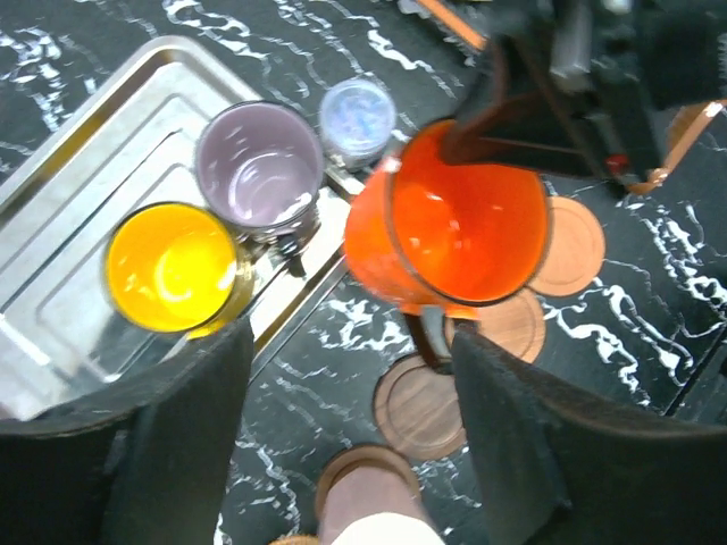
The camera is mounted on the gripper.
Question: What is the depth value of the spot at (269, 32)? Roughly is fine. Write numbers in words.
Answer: Forty centimetres

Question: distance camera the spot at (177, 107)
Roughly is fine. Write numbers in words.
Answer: Thirty-nine centimetres

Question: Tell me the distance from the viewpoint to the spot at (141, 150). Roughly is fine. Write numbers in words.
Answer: Thirty-eight centimetres

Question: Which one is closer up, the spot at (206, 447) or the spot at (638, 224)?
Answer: The spot at (206, 447)

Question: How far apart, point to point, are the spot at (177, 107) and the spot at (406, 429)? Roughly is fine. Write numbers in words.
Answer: Thirty-four centimetres

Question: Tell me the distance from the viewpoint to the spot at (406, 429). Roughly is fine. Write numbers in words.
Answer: Thirty-eight centimetres

